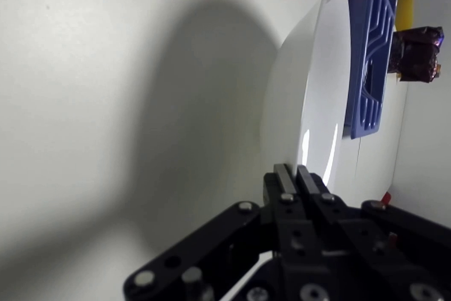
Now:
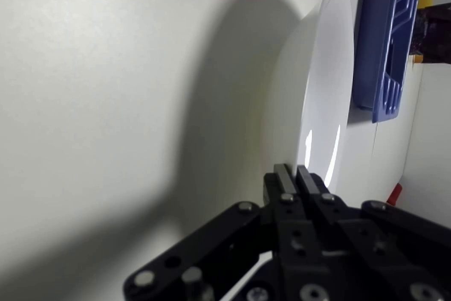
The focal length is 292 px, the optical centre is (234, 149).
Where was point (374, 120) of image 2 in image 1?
[352, 136]
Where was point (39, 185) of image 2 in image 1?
[71, 200]
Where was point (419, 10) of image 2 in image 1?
[396, 33]
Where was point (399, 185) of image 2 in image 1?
[388, 193]
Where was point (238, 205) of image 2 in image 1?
on the gripper
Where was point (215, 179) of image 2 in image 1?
[206, 193]
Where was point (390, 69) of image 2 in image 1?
[370, 87]
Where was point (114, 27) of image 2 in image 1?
[126, 79]
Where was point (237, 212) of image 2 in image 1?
on the gripper
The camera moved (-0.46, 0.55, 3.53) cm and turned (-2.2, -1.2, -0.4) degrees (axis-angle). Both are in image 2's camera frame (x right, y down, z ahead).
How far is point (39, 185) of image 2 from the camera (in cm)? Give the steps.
In image 1: (71, 200)
Lens distortion: small
Without the rotation = (71, 200) rotated by (2.2, 1.2, 0.4) degrees = (80, 187)
Parallax in x = 80 - 39 = 41 px
Pixels from centre = 80 - 234 = -154 px
Depth = (focal length · move right - pixels from centre · move ahead) / parallax = (292 · (-0.46) - (-154) · 3.53) / 41 = (-134.32 - (-543.62)) / 41 = 409.3 / 41 = 10.0 cm
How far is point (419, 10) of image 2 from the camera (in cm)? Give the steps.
In image 1: (396, 33)
Lens distortion: small
Without the rotation = (396, 33) rotated by (2.2, 1.2, 0.4) degrees = (408, 20)
Parallax in x = 408 - 419 = -11 px
Pixels from centre = 408 - 234 = 174 px
Depth = (focal length · move right - pixels from centre · move ahead) / parallax = (292 · (-0.46) - 174 · 3.53) / (-11) = (-134.32 - 614.22) / (-11) = -748.54 / (-11) = 68.0 cm
